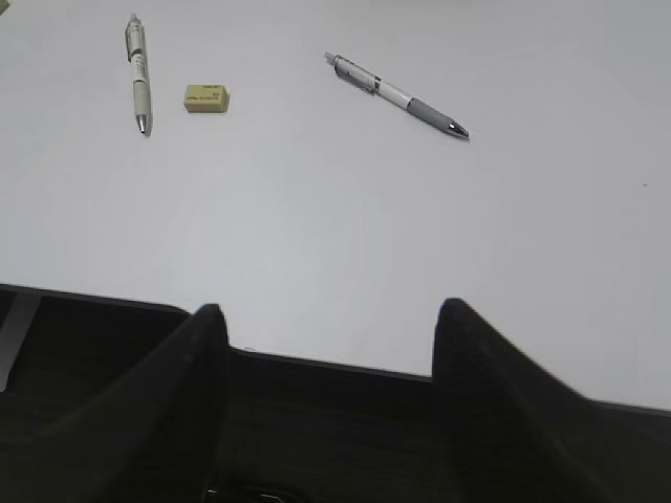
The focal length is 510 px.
Operator: Which direction of camera yaw, left or right, would take the eraser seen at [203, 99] farther from the middle of the image?
1) right
2) left
Robot: 1
Operator: To push the eraser off the nearer of the photo's left and right edges, which side of it do I poke, right or left?
1) right
2) left
Robot: 1
